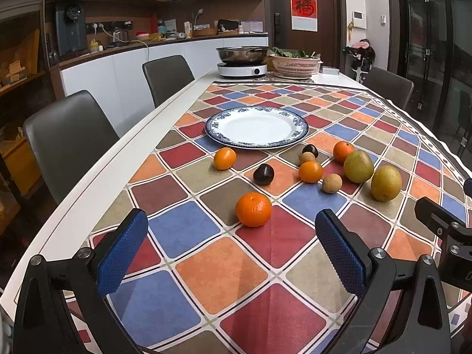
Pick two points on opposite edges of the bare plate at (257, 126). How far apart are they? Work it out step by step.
Real span ≈ 21.4 cm
Opposite edges: (204, 126), (308, 129)
Span in pixels = √((308 − 204)² + (129 − 126)²) = 104 px
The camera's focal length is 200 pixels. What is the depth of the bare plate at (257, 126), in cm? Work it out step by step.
Distance = focal length × real span ÷ span in pixels = 200 × 21.4 ÷ 104 = 41.2 cm
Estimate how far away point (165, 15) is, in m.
1.954
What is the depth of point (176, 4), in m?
1.809
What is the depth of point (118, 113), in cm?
105.6
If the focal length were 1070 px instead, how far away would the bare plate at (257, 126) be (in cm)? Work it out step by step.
Distance = focal length × real span ÷ span in pixels = 1070 × 21.4 ÷ 104 = 220.2 cm
